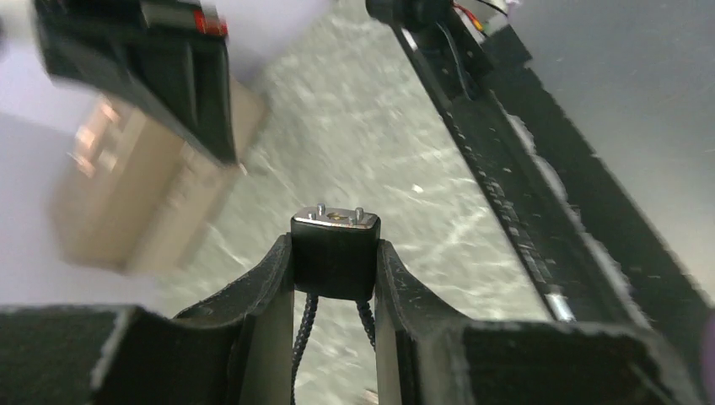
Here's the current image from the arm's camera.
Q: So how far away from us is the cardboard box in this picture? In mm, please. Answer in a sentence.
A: The cardboard box has a depth from the camera of 621 millimeters.
